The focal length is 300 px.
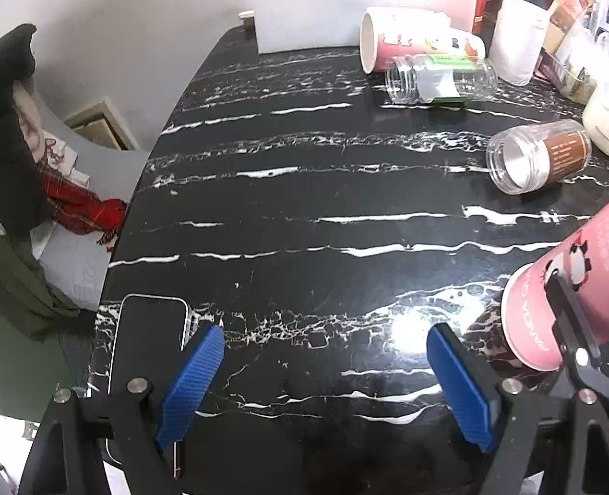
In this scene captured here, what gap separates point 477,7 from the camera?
0.291 meters

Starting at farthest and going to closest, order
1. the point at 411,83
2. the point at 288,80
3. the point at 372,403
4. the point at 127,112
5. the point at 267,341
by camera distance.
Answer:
the point at 127,112 > the point at 288,80 > the point at 411,83 > the point at 267,341 > the point at 372,403

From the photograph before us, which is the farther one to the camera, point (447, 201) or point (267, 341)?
point (447, 201)

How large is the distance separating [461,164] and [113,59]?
88.7 centimetres

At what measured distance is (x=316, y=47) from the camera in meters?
0.402

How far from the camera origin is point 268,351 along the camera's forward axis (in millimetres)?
197

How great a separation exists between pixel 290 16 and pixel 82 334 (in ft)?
3.863

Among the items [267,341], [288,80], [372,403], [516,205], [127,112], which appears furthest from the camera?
[127,112]

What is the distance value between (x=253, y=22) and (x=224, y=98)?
0.302 meters

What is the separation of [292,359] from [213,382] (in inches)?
2.40

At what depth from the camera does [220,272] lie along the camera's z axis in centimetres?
23.1

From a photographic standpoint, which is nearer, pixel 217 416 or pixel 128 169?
pixel 217 416

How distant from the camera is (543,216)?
21.1cm

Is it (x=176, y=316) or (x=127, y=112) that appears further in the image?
(x=127, y=112)

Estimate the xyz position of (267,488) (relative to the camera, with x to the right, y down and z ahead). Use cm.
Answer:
(-2.9, 16.2, 14.9)

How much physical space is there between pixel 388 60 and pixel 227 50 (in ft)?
1.122

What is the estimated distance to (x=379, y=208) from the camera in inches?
9.41

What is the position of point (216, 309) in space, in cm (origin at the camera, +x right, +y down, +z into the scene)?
(-6.8, 4.8, 21.6)

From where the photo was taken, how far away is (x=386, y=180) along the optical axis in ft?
0.825

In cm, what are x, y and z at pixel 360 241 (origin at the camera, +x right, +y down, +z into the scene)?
(4.3, -0.4, 22.7)

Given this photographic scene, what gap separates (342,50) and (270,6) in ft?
0.463

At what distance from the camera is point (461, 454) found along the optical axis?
0.458 ft

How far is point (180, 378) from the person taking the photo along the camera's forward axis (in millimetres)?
82
